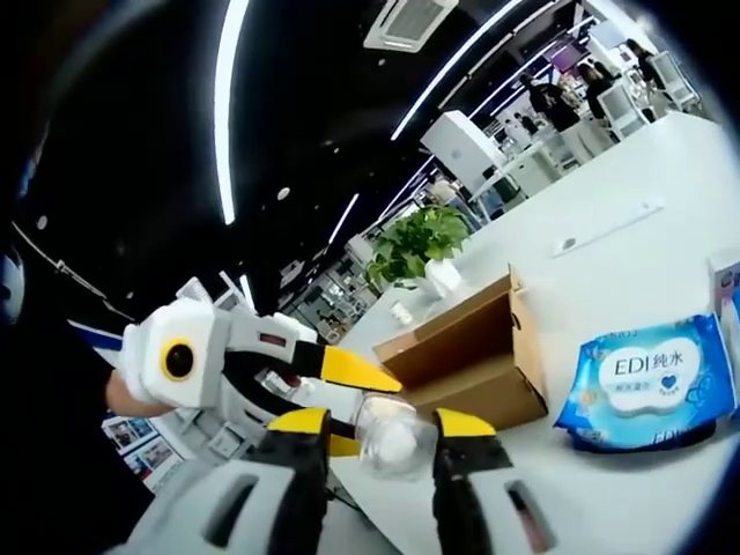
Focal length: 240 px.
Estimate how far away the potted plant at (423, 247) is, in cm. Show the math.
Real size ≈ 24.0 cm
Endpoints: (376, 240), (452, 252)
Apparent size = √((452 - 376)² + (252 - 240)²) = 77 px
Distance = focal length × real size / apparent size = 240 × 24.0 / 77 = 74.8 cm
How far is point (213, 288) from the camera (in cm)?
347.8
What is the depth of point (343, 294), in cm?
540.1
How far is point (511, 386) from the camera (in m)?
0.202
